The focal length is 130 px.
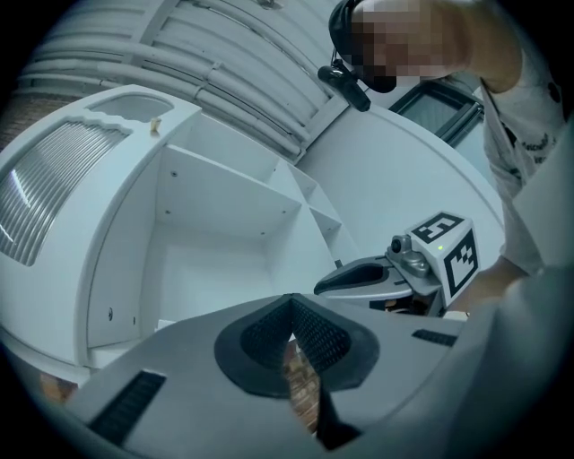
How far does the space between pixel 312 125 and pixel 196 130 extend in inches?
51.94

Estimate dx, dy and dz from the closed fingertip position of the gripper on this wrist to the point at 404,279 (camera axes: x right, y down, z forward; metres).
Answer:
(0.115, 0.002, 0.006)

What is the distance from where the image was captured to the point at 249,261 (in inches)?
18.01

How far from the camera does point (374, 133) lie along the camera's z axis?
0.89 meters

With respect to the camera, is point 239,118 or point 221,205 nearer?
point 221,205

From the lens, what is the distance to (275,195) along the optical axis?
1.238 feet

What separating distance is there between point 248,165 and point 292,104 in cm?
119.8

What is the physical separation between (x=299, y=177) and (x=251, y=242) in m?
0.44

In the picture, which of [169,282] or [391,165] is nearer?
[169,282]

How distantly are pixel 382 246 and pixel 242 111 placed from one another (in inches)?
54.04

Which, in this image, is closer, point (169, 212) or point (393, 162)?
point (169, 212)

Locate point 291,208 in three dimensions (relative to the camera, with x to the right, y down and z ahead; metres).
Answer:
(0.006, -0.064, 0.439)

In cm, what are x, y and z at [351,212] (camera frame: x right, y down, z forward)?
(45.9, -11.3, 95.7)

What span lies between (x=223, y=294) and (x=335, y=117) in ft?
5.90

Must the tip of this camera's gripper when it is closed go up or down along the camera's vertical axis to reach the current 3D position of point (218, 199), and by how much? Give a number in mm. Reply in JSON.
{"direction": "up", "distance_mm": 127}

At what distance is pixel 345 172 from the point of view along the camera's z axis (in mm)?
1051

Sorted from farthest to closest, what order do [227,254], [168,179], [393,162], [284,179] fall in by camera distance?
[393,162], [284,179], [227,254], [168,179]

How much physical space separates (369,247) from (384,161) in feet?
2.10

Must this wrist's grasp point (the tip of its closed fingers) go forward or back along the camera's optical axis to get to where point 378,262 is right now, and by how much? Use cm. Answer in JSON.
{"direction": "forward", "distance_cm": 5.9}

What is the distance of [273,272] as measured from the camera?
470mm

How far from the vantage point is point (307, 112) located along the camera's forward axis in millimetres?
1260

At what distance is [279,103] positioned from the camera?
43.96 inches

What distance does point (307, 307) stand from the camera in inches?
3.36

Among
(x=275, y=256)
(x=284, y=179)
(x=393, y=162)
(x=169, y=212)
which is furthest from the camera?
(x=393, y=162)

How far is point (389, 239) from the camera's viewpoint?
731mm

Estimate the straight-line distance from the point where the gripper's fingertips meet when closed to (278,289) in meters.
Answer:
0.36

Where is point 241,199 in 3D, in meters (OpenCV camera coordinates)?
(-0.128, -0.077, 0.350)
